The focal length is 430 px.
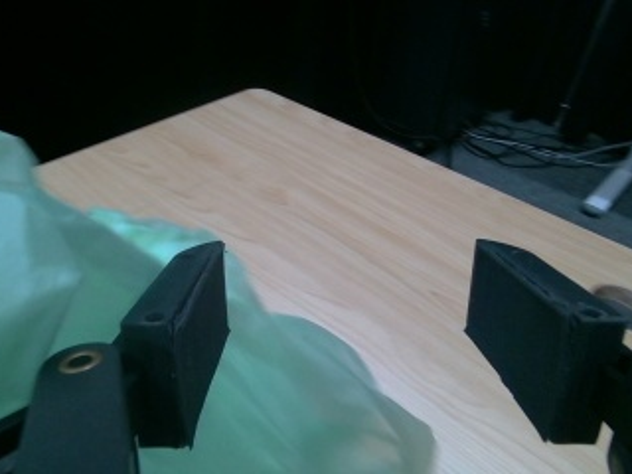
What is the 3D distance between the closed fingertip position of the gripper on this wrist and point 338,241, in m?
0.290

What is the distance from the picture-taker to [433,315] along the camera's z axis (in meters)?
0.340

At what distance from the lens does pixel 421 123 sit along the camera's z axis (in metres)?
1.629

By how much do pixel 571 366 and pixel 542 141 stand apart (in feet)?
6.879

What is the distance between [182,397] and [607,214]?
1.809m

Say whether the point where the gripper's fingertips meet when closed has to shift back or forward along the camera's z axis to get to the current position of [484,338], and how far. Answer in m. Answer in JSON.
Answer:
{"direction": "back", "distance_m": 0.018}

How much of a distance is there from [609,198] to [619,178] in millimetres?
155

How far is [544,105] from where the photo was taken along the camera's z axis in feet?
6.502

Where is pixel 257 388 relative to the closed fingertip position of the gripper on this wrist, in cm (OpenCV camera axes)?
(-4.4, 8.8, 15.9)

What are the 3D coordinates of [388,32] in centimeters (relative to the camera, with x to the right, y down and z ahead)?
(24.4, -69.3, 145.4)

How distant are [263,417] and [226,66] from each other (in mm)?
1209

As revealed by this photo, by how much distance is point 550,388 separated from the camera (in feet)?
0.238

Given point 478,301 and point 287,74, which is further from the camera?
point 287,74

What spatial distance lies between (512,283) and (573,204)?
1743mm

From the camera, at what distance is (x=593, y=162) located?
177.6 cm

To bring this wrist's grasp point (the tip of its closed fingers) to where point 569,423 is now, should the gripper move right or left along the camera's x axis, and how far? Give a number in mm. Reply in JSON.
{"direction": "right", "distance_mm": 35}

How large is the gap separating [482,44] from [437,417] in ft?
5.126

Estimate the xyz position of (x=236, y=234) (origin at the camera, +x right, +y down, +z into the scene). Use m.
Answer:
(-0.076, -0.003, 0.405)

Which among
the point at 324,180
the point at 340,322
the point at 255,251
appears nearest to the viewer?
the point at 340,322

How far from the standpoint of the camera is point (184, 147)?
520 mm

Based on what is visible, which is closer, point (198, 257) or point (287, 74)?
point (198, 257)

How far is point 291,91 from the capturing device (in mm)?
1503

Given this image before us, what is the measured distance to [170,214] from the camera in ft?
1.388

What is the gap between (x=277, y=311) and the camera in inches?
13.29

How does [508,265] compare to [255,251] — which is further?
[255,251]

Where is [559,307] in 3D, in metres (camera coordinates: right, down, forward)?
(0.040, 0.012, 0.071)

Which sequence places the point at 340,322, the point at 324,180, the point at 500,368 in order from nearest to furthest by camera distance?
1. the point at 500,368
2. the point at 340,322
3. the point at 324,180
